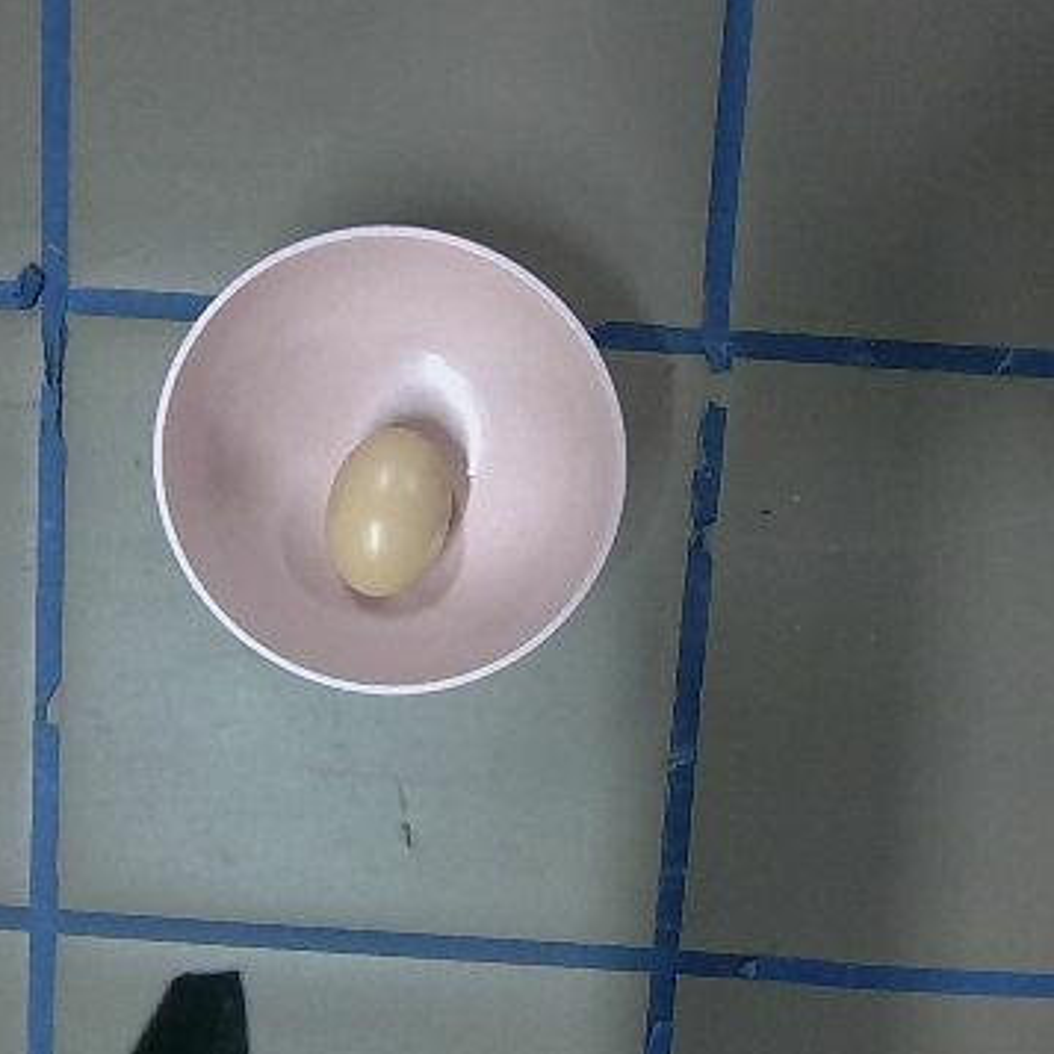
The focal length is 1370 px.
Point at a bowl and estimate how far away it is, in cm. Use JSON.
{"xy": [358, 332], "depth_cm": 48.4}
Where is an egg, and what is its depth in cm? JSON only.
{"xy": [394, 494], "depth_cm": 46.5}
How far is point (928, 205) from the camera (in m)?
0.48
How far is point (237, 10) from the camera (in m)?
0.48
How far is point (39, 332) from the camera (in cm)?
49.3
